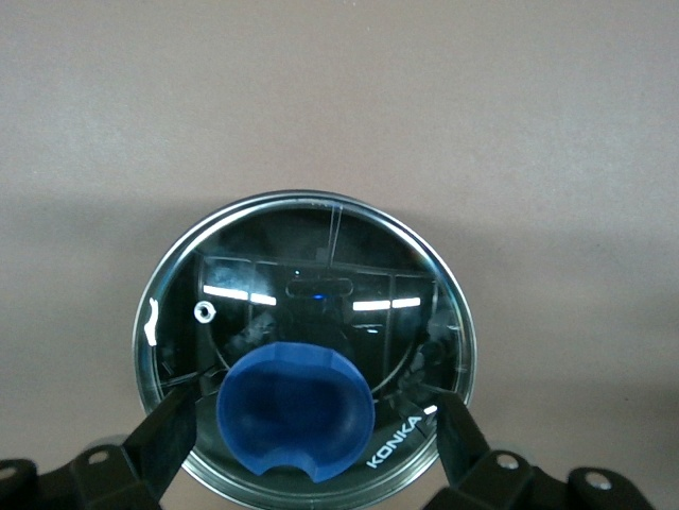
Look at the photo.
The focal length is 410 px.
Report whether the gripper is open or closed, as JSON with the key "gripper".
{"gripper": "open"}
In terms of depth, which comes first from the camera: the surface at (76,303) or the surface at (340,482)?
The surface at (340,482) is closer.
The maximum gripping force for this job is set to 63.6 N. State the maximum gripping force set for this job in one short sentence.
The maximum gripping force is 63.6 N.
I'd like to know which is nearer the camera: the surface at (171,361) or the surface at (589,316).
It looks like the surface at (171,361) is nearer.
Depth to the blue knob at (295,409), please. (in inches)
Around 6 inches.
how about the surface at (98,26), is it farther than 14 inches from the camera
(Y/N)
N
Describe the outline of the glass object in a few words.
Round, like a circle
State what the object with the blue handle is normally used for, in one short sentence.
It is normally used to cover a pot or pan while cooking.
